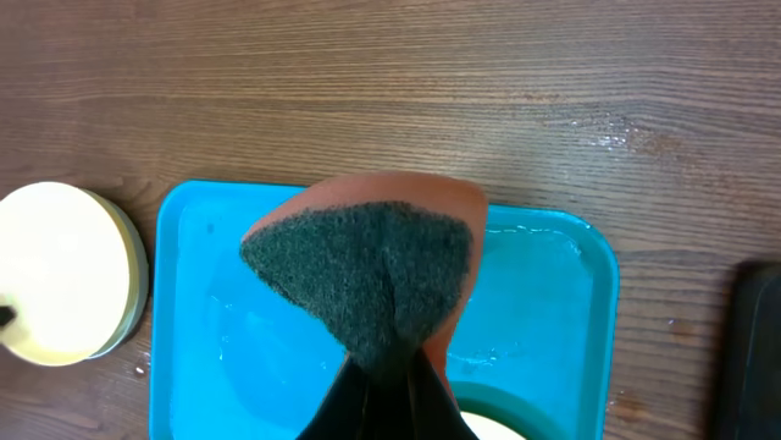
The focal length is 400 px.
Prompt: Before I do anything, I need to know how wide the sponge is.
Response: ~36 millimetres

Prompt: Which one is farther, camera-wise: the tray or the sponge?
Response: the tray

